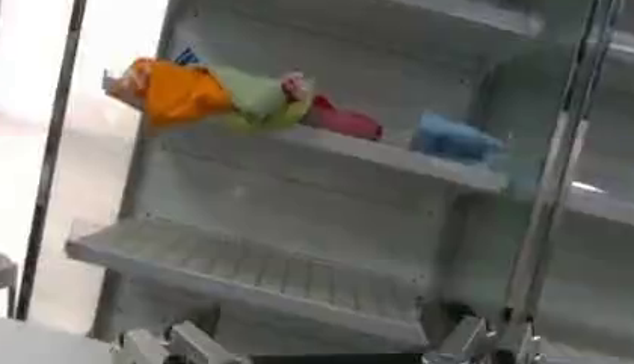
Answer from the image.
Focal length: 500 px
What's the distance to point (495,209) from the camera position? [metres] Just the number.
1.15
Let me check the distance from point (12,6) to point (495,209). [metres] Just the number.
1.60
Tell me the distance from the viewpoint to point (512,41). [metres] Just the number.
1.13
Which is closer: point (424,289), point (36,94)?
point (424,289)
